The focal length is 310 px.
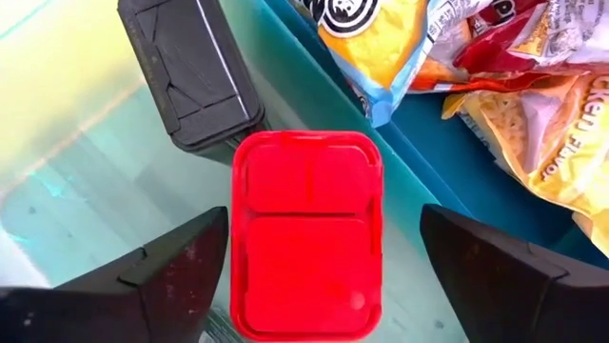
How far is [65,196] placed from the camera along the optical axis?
181mm

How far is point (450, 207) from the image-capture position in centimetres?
17.7

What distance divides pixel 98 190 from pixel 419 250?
0.190 meters

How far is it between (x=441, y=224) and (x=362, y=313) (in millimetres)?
39

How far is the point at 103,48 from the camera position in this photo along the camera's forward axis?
0.187 m

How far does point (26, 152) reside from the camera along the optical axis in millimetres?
182

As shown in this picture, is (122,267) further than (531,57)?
No

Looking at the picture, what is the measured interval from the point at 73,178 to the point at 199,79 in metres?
0.135

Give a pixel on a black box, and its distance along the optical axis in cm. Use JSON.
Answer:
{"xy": [190, 77], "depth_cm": 10.0}

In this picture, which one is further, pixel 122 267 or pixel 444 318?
pixel 444 318

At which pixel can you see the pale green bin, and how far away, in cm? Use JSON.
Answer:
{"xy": [86, 191], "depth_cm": 18.1}

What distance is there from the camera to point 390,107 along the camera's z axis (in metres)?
0.101

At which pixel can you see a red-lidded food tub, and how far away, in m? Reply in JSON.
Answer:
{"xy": [306, 233], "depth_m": 0.098}

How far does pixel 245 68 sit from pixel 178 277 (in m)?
0.066

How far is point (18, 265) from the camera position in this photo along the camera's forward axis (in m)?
0.178

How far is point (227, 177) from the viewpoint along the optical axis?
18.2 centimetres

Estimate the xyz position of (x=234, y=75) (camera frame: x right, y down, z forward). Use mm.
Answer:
(-22, -30, 100)

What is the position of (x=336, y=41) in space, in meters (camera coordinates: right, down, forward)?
(0.011, -0.044, 0.105)

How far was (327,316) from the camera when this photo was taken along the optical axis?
9.7 centimetres

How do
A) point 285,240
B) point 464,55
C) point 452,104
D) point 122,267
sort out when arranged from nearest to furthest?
point 122,267 → point 285,240 → point 464,55 → point 452,104
